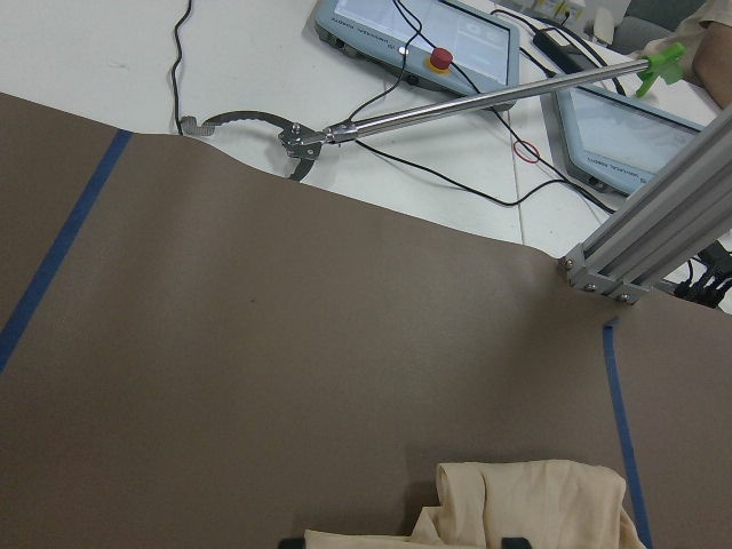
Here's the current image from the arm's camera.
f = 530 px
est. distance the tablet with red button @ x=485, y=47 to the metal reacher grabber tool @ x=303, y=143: 39.6 cm.
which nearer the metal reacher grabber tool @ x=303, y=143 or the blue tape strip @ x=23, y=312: The blue tape strip.
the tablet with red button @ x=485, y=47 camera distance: 79.6 cm.
